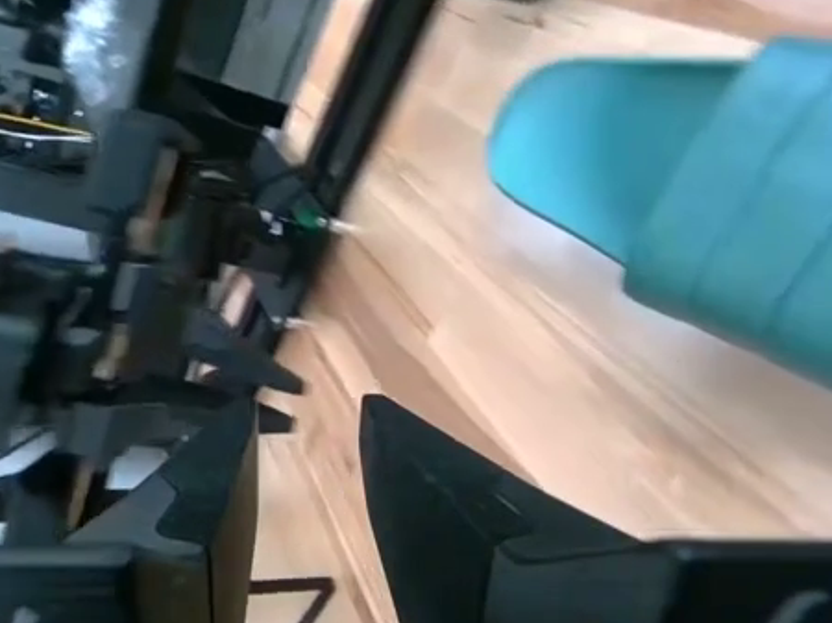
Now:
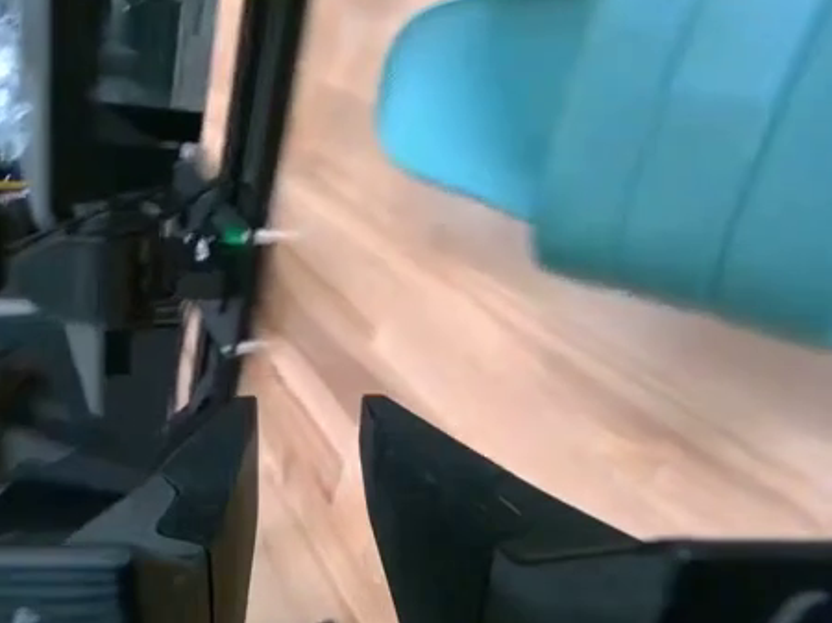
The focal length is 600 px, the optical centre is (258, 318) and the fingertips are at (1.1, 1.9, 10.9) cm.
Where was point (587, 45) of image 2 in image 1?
[710, 123]
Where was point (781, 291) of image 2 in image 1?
[821, 341]
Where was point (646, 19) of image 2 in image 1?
[761, 115]
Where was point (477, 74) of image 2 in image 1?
[596, 126]
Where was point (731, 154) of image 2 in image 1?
[806, 233]
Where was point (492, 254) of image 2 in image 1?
[566, 278]
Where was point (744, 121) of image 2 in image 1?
[822, 210]
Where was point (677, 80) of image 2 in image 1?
[777, 168]
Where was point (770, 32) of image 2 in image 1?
out of view
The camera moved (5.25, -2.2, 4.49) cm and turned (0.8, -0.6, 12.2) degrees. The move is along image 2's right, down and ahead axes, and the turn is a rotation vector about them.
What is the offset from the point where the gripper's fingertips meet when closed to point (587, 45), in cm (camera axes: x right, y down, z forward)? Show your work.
In image 1: (710, 123)
Lens distortion: small
Without the rotation = (710, 123) rotated by (-0.8, 0.6, -12.2) degrees = (667, 39)
Disparity in x = 667 - 587 = 80 px
Pixels from centre = 667 - 258 = 409 px
Depth = (focal length * move right - pixels from centre * move ahead) / disparity = (600 * 5.25 - 409 * 4.49) / 80 = (3150 - 1836.41) / 80 = 1313.59 / 80 = 16.4 cm
Right of the camera ≈ 9.1 cm
Down from the camera ≈ -7.6 cm
Offset = (right, down, depth) - fingertips = (9.1, -7.6, 16.4) - (1.1, 1.9, 10.9) = (8.0, -9.5, 5.5) cm
Between the fingers? no
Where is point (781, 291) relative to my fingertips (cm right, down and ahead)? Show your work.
In image 1: (821, 341)
Lens distortion: small
Without the rotation = (821, 341) rotated by (-0.8, 0.6, -12.2) degrees = (825, 228)
Disparity in y = 228 - 291 = -63 px
Pixels from centre = 228 - 318 = -90 px
Depth = (focal length * move down - pixels from centre * move ahead) / disparity = (600 * (-2.2) - (-90) * 4.49) / (-63) = (-1320 - (-404.1)) / (-63) = -915.9 / (-63) = 14.5 cm
Right of the camera ≈ 12.8 cm
Down from the camera ≈ -0.7 cm
Offset = (right, down, depth) - fingertips = (12.8, -0.7, 14.5) - (1.1, 1.9, 10.9) = (11.7, -2.6, 3.6) cm
Between the fingers? no
